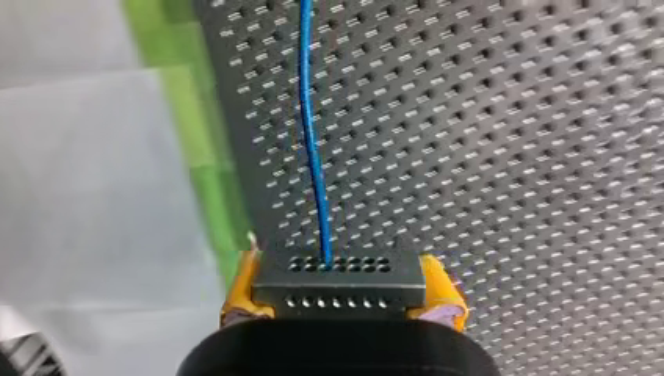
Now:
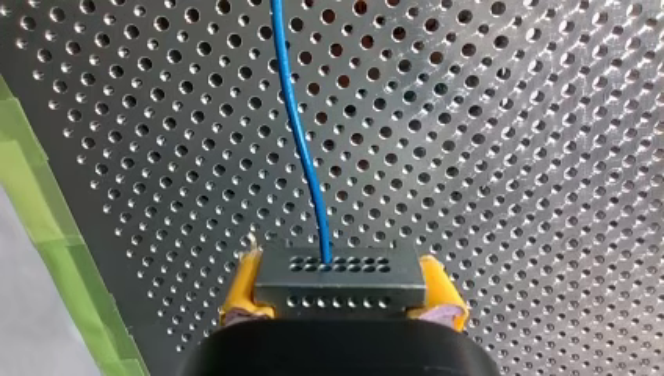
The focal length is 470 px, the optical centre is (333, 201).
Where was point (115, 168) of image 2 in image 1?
[271, 99]
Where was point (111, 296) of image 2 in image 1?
[248, 223]
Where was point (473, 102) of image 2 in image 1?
[641, 46]
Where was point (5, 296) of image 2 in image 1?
[150, 217]
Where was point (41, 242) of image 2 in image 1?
[192, 166]
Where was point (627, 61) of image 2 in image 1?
out of view
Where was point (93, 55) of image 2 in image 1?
out of view
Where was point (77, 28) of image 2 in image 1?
out of view
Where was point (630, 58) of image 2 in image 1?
out of view
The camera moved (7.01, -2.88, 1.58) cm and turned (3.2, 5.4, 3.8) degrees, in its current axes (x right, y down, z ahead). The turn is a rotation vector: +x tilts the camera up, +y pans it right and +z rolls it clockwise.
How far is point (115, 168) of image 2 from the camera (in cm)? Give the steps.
Match in image 1: (271, 99)
Lens distortion: small
Without the rotation = (271, 99) rotated by (-3.2, -5.4, -3.8) degrees = (220, 130)
Parallax in x = 220 - 115 = 105 px
Pixels from centre = 220 - 333 = -113 px
Depth = (focal length * move right - pixels from centre * move ahead) / parallax = (470 * 7.01 - (-113) * 1.58) / 105 = (3294.7 - (-178.54)) / 105 = 3473.24 / 105 = 33.1 cm
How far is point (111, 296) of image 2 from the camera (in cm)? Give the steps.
Match in image 1: (248, 223)
Lens distortion: small
Without the rotation = (248, 223) rotated by (-3.2, -5.4, -3.8) degrees = (203, 257)
Parallax in x = 203 - 111 = 92 px
Pixels from centre = 203 - 333 = -130 px
Depth = (focal length * move right - pixels from centre * move ahead) / parallax = (470 * 7.01 - (-130) * 1.58) / 92 = (3294.7 - (-205.4)) / 92 = 3500.1 / 92 = 38.0 cm
